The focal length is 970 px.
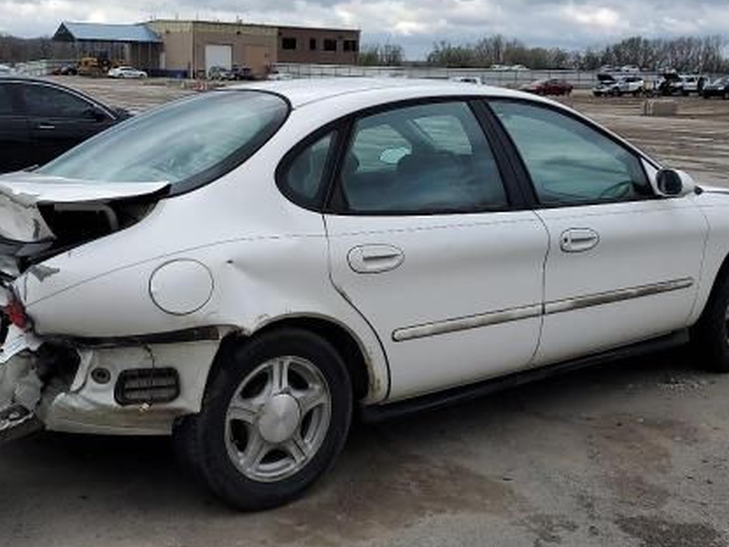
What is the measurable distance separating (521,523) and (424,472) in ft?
1.80

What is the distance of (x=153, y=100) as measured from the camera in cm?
4040

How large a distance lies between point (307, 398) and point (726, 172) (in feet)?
48.2

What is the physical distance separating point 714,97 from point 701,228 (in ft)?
203

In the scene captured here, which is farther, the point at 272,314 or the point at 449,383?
the point at 449,383

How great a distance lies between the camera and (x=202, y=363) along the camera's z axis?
3334 mm

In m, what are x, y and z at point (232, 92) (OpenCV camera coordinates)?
(-0.62, -0.85, 4.53)

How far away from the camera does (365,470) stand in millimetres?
4119

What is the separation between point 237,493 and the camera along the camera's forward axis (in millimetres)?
3557

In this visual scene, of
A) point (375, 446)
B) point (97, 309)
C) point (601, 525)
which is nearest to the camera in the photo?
point (97, 309)

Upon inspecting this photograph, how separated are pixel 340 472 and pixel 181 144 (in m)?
1.53

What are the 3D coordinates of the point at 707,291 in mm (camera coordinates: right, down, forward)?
(1812, 96, 5276)

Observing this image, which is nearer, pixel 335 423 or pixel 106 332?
pixel 106 332

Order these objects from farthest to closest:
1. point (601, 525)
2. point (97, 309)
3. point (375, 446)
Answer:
1. point (375, 446)
2. point (601, 525)
3. point (97, 309)

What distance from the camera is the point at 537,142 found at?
4.59 metres

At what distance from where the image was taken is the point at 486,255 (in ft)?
13.5

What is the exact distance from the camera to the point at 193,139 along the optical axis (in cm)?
405

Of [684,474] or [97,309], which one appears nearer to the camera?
[97,309]

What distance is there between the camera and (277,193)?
3627 millimetres

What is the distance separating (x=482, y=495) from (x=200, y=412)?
1.24m

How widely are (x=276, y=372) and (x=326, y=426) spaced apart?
345 millimetres

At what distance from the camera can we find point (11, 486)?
3.85m

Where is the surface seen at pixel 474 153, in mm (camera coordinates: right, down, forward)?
(484, -533, 4345)
